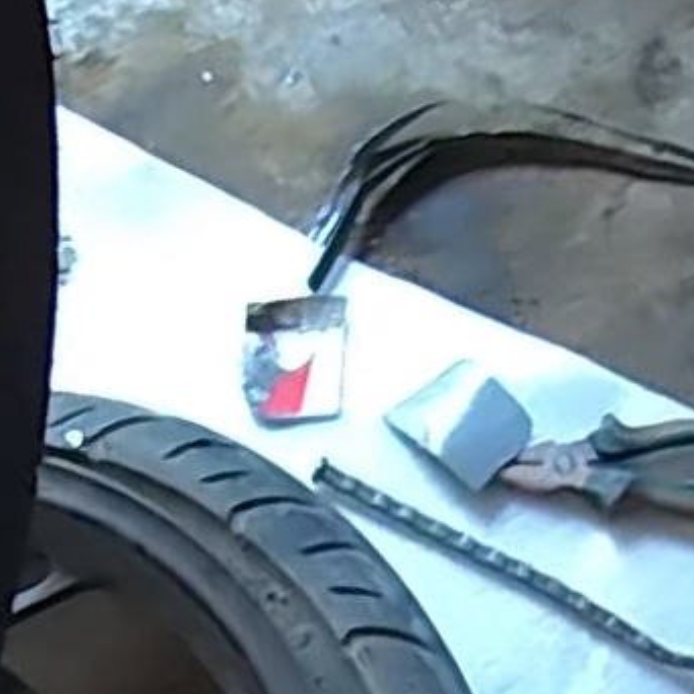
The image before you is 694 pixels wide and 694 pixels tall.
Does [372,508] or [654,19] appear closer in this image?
[372,508]

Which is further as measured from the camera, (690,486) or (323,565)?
(690,486)

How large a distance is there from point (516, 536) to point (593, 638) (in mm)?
62

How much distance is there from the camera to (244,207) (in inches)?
28.71

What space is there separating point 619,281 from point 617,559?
6.22 inches

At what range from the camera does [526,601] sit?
64.1 centimetres

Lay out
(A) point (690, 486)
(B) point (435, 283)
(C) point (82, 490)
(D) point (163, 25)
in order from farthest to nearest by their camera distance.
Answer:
(D) point (163, 25), (B) point (435, 283), (A) point (690, 486), (C) point (82, 490)

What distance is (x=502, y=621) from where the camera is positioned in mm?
637

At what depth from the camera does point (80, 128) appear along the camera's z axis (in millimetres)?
726

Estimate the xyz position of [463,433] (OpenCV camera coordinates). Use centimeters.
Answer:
(6.0, 4.4, 66.2)

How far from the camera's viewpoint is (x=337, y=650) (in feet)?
1.843

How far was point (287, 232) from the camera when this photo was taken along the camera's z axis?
72.7 centimetres

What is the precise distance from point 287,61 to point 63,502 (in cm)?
35.6

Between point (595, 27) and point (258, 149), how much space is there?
0.226 m

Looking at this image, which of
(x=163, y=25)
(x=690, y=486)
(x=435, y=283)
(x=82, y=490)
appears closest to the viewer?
(x=82, y=490)

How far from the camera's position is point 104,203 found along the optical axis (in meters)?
0.717

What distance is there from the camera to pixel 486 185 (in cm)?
74.4

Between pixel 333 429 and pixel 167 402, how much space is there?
0.088 metres

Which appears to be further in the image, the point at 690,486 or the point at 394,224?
the point at 394,224

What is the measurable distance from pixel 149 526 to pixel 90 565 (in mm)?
36

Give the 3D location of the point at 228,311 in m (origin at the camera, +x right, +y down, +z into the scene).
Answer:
(-0.065, -0.020, 0.705)

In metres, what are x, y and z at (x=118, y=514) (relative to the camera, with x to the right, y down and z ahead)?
(-0.092, 0.067, 0.531)

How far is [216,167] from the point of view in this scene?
2.462 feet
